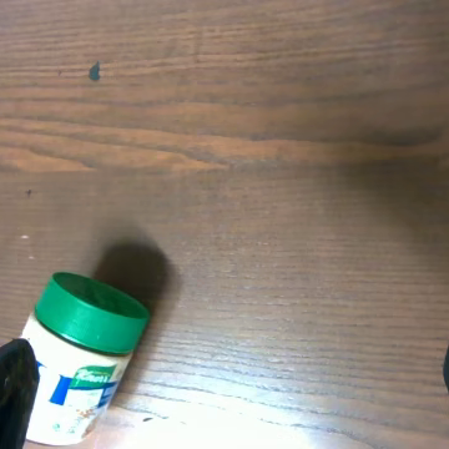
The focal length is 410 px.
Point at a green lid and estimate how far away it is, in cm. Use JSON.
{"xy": [89, 312], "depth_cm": 22.6}
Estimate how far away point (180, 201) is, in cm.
29.2
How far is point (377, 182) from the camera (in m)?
0.266
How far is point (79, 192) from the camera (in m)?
0.311
